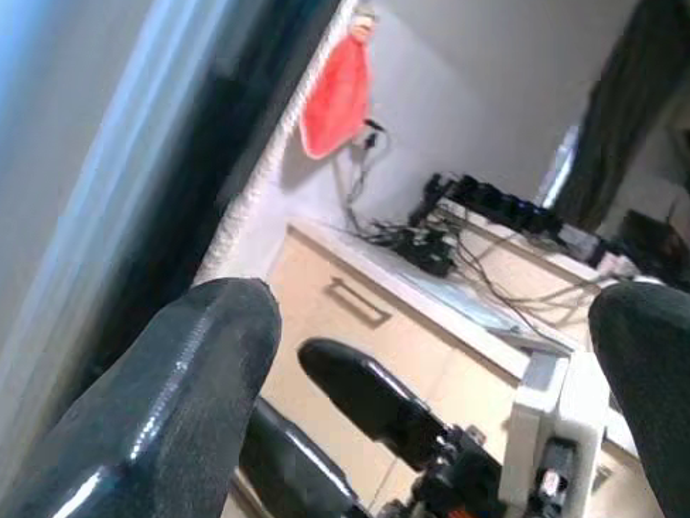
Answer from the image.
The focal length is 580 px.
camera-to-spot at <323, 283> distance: 1070 mm
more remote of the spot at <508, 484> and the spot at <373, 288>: The spot at <373, 288>
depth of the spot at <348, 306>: 1043 mm
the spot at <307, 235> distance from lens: 1094 mm
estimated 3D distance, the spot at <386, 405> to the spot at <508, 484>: 82 mm
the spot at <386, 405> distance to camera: 264 mm
